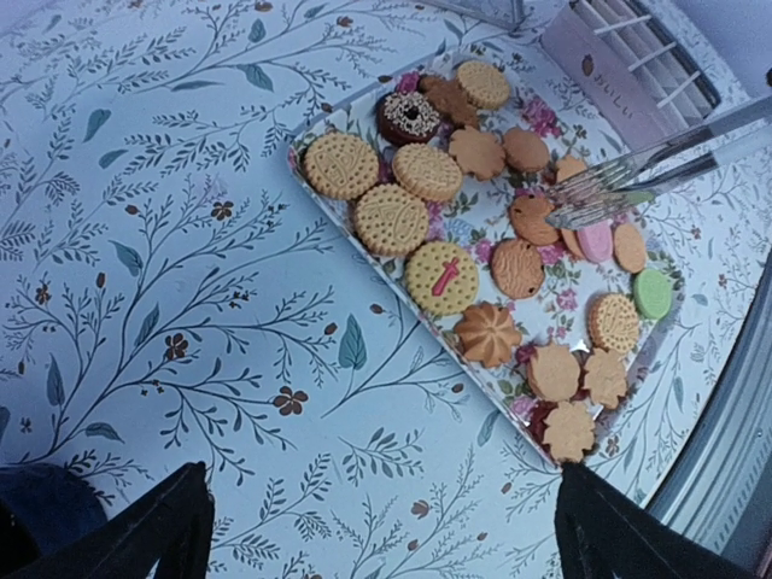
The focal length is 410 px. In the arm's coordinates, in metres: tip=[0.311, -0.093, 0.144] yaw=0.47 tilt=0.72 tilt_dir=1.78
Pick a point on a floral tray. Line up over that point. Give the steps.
Floral tray: pixel (473, 222)
Where the gripper would land: (332, 430)
Gap right in the image ≈ 0.094 m
Gap up in the image ≈ 0.135 m
Image right, in the arm's axes = (cos(yaw), sin(yaw)) = (cos(0.47), sin(0.47)) = (0.892, 0.453)
Image up, in the arm's axes = (-sin(yaw), cos(yaw)) = (-0.453, 0.892)
Move = gap right · image right + gap up · image up = 0.094 · (0.892, 0.453) + 0.135 · (-0.453, 0.892) = (0.023, 0.163) m
Target = tip + move = (0.311, -0.093) + (0.023, 0.163) = (0.334, 0.070) m
Length of the move = √(0.023² + 0.163²) = 0.165 m
Already lined up (within 0.02 m)? 0.165 ≥ 0.02, so no
